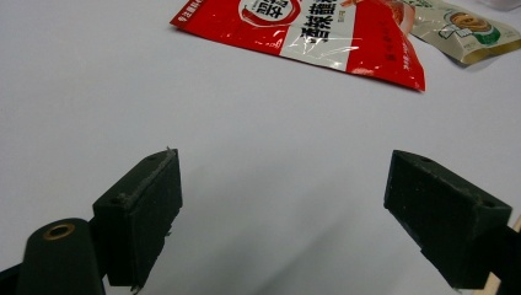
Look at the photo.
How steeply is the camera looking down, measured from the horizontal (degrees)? 52°
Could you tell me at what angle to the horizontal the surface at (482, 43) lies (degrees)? 20°
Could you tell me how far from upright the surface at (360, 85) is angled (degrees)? 90°
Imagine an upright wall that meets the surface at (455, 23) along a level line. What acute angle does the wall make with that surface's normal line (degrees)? 7°
